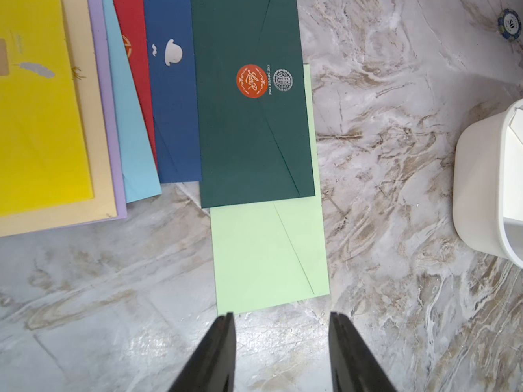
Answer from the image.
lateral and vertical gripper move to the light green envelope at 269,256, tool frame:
Left: 1 cm; down: 9 cm.
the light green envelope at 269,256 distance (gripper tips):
16 cm.
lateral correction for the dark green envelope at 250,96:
Left.
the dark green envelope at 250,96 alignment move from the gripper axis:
Left: 3 cm; up: 4 cm.
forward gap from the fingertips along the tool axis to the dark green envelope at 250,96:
20 cm.
